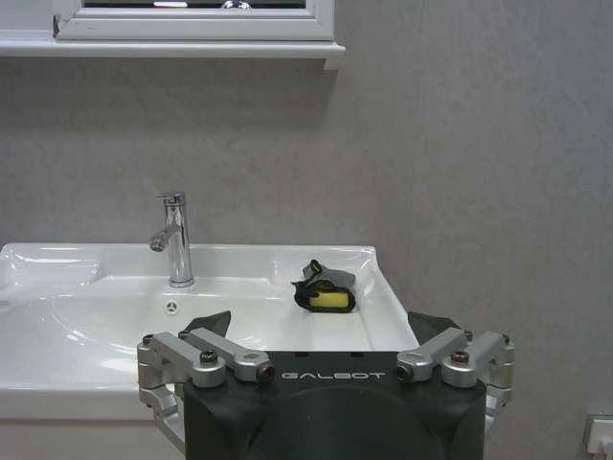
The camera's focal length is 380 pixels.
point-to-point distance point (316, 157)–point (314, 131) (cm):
5.3
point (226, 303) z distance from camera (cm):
71.4
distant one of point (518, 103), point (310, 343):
point (518, 103)
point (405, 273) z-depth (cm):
83.8
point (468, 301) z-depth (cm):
84.9
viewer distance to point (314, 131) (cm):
77.7
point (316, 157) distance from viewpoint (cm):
78.7
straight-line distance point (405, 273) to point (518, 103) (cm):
42.1
